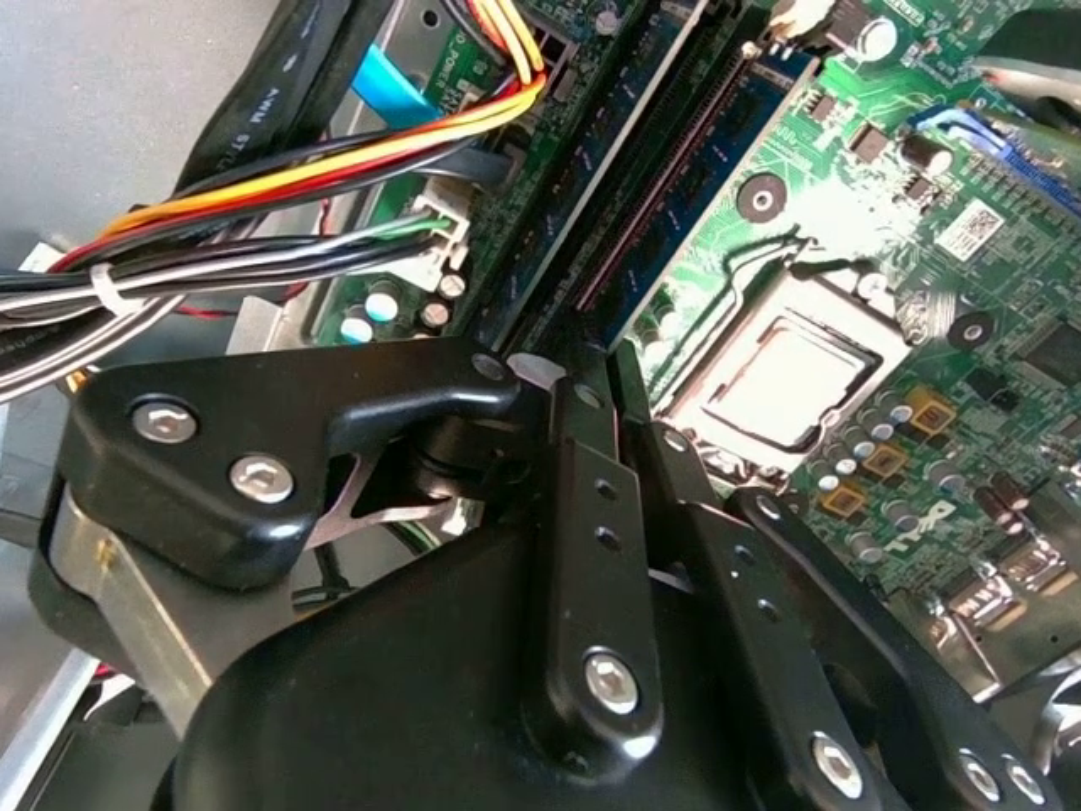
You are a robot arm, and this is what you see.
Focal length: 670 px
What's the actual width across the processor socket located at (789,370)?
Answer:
roughly 5.4 centimetres
